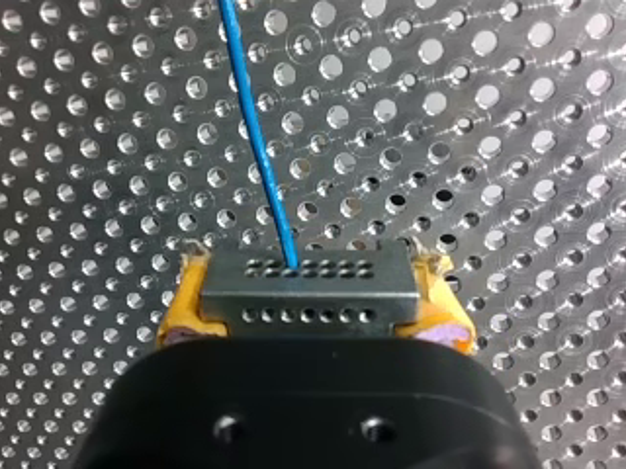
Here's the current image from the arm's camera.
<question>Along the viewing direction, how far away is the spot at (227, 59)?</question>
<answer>9.8 in</answer>
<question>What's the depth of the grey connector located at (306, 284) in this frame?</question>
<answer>4.7 in</answer>
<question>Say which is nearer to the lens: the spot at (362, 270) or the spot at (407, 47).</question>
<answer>The spot at (362, 270)</answer>
